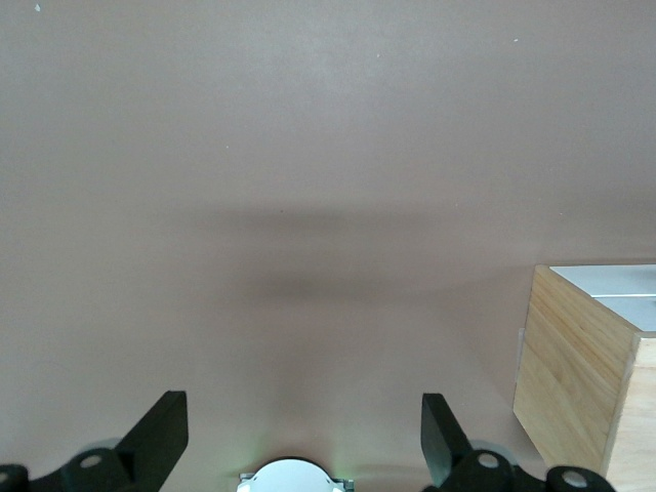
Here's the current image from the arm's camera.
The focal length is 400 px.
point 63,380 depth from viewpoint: 62.6 centimetres
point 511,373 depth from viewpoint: 62.3 centimetres
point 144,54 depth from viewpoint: 48.2 centimetres
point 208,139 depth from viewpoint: 51.3 centimetres
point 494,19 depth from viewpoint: 47.0 centimetres
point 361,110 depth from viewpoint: 50.2 centimetres
